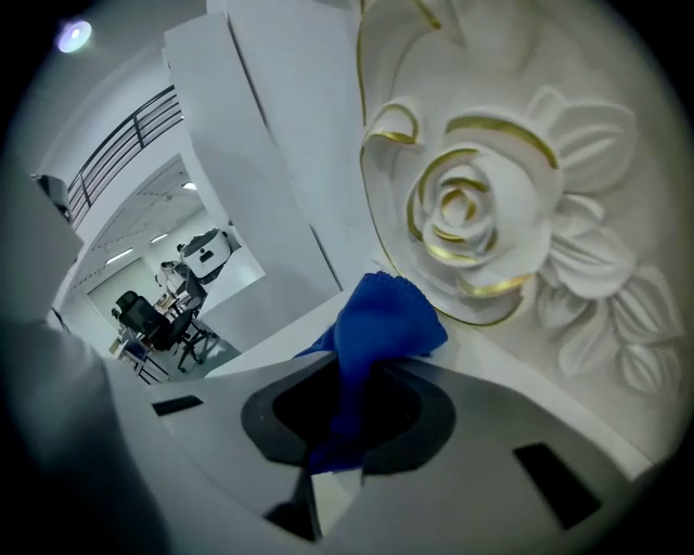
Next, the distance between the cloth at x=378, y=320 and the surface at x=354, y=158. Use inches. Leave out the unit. 7
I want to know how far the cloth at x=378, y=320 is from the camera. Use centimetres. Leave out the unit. 10
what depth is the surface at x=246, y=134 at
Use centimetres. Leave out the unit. 39
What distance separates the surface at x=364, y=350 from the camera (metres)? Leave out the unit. 0.09
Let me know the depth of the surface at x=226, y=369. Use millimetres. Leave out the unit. 272
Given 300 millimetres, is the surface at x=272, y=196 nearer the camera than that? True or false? false
